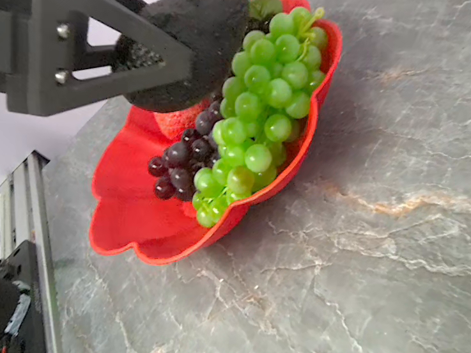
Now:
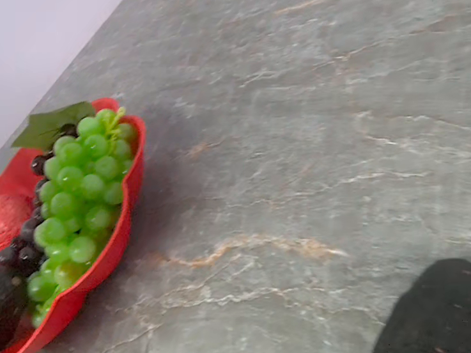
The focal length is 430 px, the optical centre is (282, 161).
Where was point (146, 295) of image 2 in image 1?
[315, 226]
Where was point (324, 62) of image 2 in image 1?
out of view
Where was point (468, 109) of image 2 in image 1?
out of view
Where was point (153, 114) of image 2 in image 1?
[338, 23]
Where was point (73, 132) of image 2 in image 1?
[261, 28]
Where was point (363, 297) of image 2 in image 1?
out of view
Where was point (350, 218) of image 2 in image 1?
out of view
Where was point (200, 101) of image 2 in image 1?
[399, 17]
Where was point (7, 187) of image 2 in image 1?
hidden
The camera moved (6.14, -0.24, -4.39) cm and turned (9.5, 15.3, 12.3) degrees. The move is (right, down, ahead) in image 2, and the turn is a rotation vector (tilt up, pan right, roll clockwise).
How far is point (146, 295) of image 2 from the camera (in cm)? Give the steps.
In image 1: (315, 226)
Lens distortion: small, but non-square pixels can throw off triangulation
Estimated depth: about 32.4 cm
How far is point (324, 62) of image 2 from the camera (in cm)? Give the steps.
In image 1: out of view, so can't triangulate
Estimated depth: about 37.2 cm
